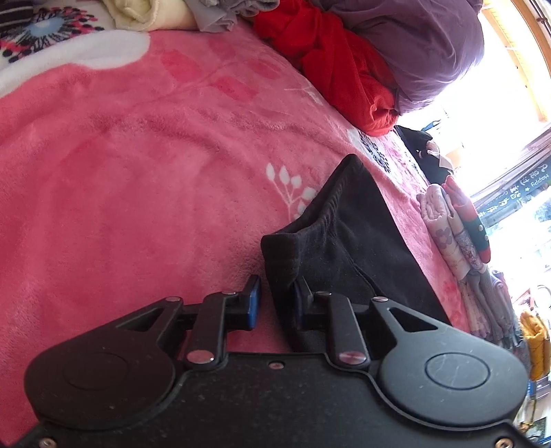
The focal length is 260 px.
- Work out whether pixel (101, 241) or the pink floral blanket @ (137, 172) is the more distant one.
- the pink floral blanket @ (137, 172)
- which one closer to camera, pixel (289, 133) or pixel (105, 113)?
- pixel (105, 113)
